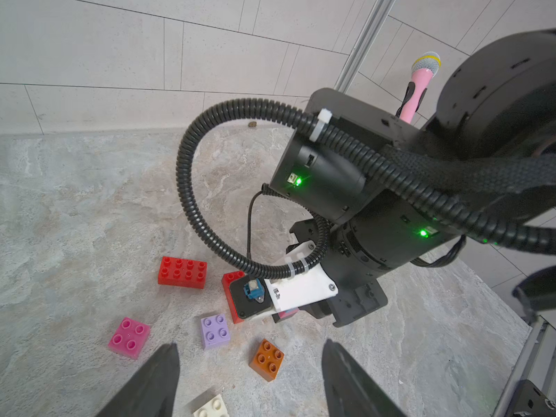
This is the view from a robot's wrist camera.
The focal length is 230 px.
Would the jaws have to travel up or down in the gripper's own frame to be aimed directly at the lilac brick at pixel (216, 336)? Down
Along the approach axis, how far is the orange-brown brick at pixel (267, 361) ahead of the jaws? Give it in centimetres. 11.5 centimetres
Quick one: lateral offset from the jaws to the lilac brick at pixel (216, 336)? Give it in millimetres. Left by 42 millimetres
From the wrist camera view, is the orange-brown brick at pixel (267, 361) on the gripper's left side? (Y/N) N
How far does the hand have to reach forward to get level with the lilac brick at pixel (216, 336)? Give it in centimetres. 12.7 centimetres
